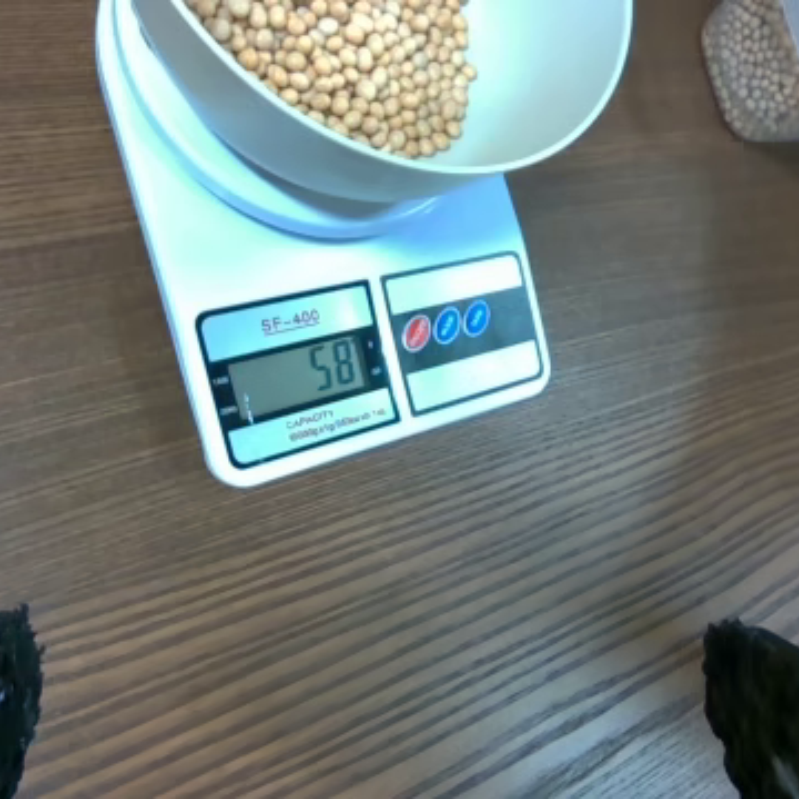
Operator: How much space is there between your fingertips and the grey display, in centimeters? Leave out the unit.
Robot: 17.4
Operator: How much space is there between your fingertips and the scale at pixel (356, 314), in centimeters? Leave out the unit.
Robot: 18.7
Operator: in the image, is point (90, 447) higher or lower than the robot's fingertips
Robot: higher
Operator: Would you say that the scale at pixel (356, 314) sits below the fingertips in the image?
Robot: no
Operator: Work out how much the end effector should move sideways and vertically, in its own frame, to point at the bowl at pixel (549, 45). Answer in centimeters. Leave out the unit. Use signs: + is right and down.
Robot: (5.8, -7.3)
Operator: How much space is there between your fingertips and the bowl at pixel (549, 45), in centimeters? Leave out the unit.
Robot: 24.1
